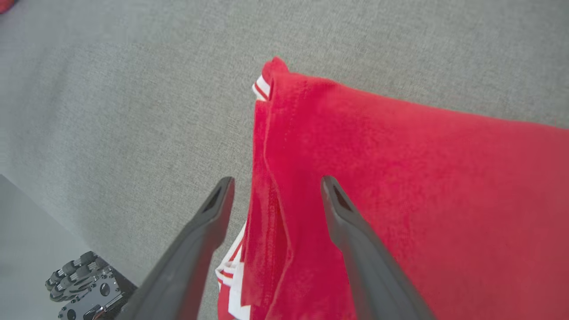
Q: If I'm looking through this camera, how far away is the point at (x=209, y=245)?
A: 0.076 metres
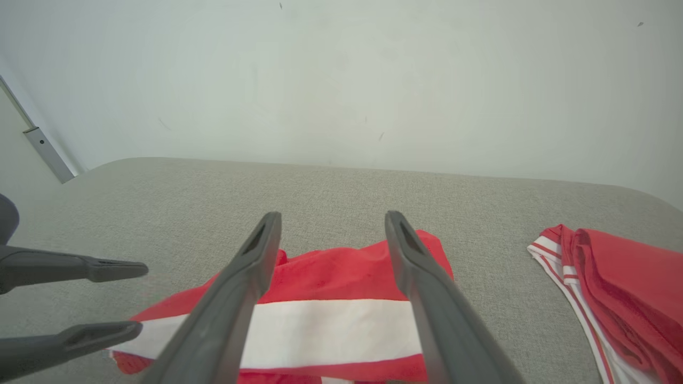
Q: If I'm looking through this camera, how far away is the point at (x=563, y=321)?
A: 0.197 metres
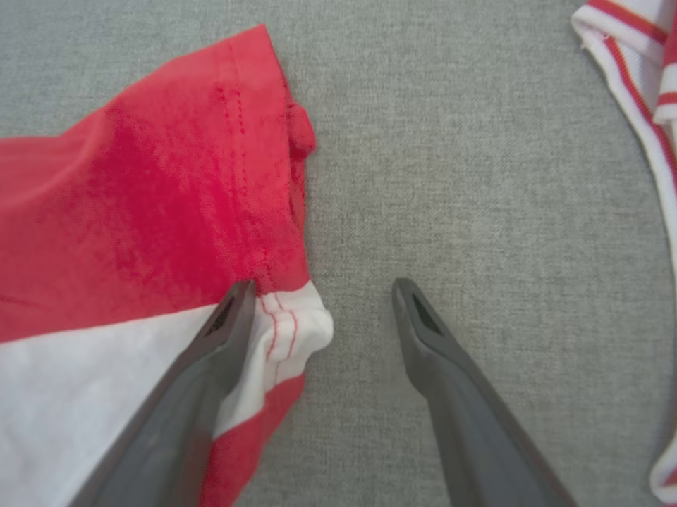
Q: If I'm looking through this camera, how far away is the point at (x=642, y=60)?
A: 0.102 metres
